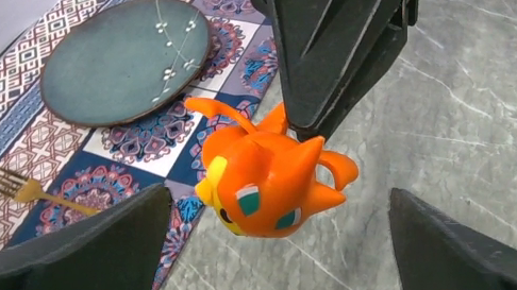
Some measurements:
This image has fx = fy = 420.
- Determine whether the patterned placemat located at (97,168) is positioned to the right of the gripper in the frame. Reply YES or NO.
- NO
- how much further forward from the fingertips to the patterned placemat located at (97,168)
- approx. 179 millimeters
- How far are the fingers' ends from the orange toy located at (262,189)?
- approx. 18 millimeters
